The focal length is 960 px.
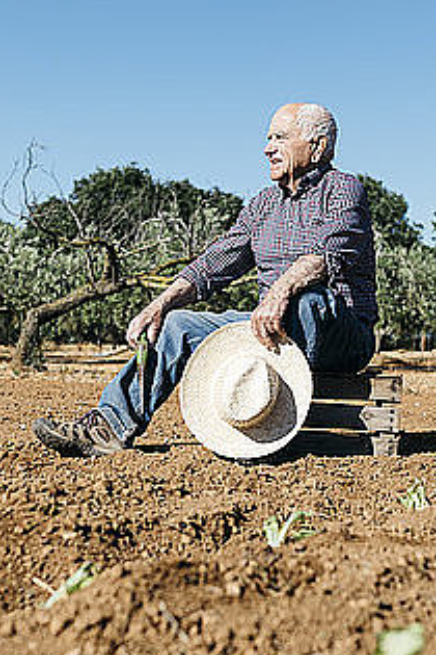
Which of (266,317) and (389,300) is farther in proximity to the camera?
(389,300)

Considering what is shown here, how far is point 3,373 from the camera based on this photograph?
13259mm

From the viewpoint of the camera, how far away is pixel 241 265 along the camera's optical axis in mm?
5159

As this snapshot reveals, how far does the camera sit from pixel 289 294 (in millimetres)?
4399

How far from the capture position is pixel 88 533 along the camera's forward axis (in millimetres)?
2893

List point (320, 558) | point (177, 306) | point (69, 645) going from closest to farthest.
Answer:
point (69, 645), point (320, 558), point (177, 306)

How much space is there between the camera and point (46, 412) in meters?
7.25

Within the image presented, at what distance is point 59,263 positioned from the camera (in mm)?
20481

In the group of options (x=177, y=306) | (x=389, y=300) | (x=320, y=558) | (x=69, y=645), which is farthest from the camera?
(x=389, y=300)

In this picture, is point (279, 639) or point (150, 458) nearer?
point (279, 639)

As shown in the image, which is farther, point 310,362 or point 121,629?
point 310,362

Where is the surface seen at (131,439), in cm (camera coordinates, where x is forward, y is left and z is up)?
(479, 43, -56)

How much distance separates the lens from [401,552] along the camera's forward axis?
2664mm

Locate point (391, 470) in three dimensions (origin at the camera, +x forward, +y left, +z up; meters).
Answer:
(4.45, -0.81, -0.67)

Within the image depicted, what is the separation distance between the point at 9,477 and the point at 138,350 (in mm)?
969

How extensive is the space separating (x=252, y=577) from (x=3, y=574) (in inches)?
26.5

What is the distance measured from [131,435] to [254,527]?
1701mm

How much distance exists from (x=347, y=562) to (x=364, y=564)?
0.28 ft

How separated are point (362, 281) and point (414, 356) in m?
17.4

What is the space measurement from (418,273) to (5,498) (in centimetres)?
2029

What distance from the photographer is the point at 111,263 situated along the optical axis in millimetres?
14003

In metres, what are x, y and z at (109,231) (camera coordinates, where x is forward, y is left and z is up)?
(14.29, 1.62, 1.42)

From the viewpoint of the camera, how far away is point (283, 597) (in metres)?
2.26
